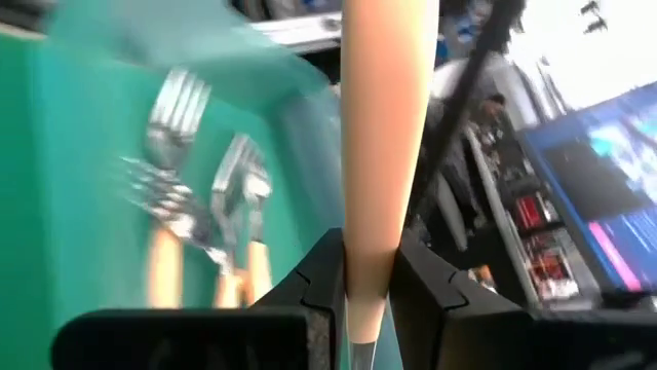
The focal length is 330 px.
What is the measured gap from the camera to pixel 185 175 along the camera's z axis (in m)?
0.202

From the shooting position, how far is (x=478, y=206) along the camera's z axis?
2.378 feet

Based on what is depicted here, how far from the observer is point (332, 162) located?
27.6 centimetres

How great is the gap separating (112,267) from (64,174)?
0.156 ft

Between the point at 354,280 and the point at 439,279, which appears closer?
the point at 439,279

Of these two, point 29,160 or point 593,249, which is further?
point 593,249

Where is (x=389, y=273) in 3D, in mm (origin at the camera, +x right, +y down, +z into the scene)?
(16, 24, 92)

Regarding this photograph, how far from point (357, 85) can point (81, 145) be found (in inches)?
6.16

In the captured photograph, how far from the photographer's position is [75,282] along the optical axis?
0.459ft

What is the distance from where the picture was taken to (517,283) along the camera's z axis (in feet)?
2.120

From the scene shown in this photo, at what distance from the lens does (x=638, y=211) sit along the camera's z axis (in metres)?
0.655

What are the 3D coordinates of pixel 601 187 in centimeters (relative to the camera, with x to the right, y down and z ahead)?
(60.8, 0.1, 74.2)

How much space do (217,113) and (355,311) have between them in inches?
7.78

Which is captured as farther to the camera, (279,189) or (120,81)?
(279,189)

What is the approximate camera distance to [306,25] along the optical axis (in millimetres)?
253

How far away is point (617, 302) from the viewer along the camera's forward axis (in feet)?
1.838

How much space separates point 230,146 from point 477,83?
184mm

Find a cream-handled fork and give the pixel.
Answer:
(382, 144)
